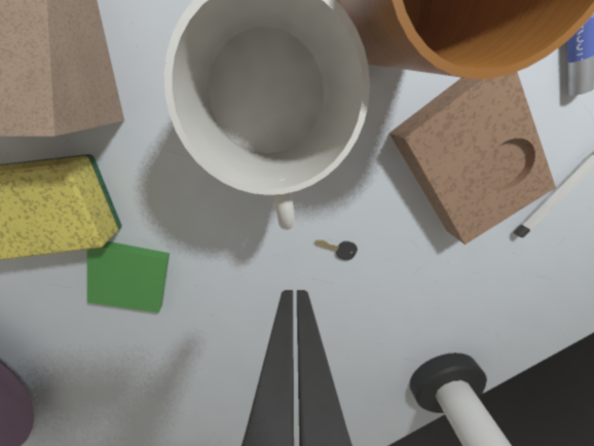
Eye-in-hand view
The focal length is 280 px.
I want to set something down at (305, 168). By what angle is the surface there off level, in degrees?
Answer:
90
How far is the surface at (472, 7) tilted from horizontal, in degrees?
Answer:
84
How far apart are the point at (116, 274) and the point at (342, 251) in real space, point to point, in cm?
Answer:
20.1
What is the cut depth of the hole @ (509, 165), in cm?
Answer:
0.7
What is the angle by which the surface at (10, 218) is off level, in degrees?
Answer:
0
